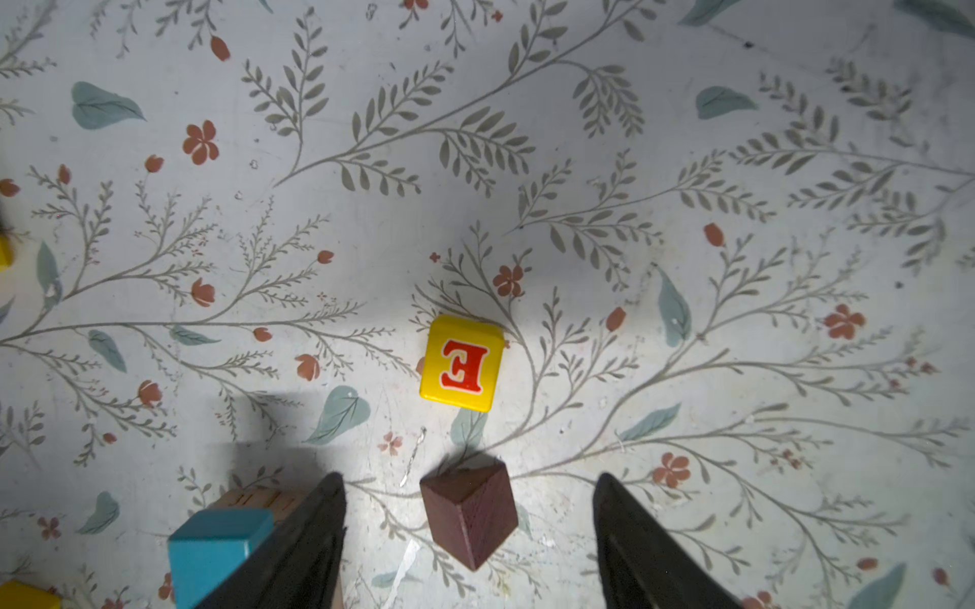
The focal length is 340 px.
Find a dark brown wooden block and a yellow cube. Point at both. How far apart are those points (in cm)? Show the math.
Dark brown wooden block: at (468, 502), depth ≈ 13.9 cm
Yellow cube: at (465, 345), depth ≈ 13.0 cm
Gap in the image plane ≈ 6.1 cm
Depth gap = 13.9 - 13.0 = 0.9 cm
Distance = √(gap in the image plane² + depth gap²) = √(6.1² + 0.9²) = 6.2 cm
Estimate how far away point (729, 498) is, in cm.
15.1
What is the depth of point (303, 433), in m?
0.16
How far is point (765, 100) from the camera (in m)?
0.13
